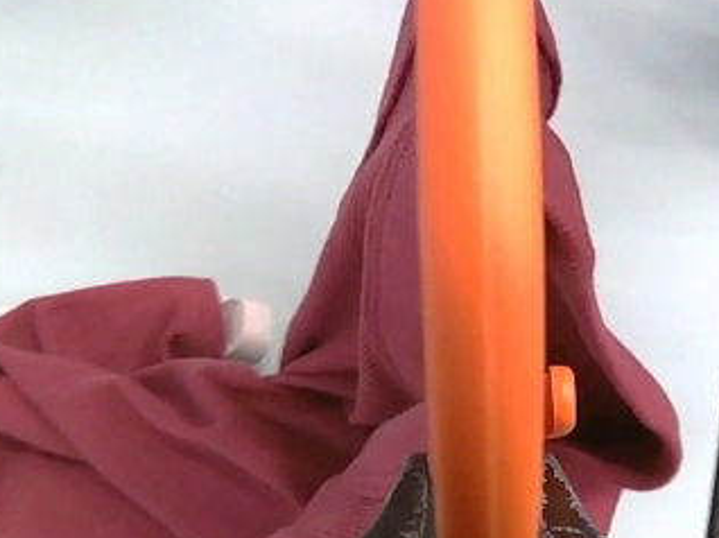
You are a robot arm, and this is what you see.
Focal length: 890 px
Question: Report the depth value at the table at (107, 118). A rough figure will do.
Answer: Roughly 49 cm from the viewpoint.

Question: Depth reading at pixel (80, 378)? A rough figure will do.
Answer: Approximately 36 cm.

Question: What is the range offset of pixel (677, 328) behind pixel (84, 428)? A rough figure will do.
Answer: Roughly 9 cm farther from the camera.

